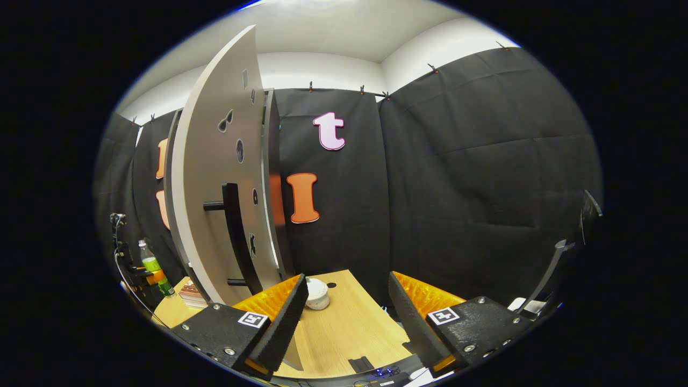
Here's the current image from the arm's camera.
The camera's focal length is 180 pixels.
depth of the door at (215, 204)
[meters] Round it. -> 0.13 meters
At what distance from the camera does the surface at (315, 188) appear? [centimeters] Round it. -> 101 centimeters
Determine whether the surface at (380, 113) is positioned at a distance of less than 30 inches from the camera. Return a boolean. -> false
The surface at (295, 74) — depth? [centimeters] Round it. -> 105 centimeters
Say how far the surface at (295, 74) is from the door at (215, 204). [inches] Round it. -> 60 inches
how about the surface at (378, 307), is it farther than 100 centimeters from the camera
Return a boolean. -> false
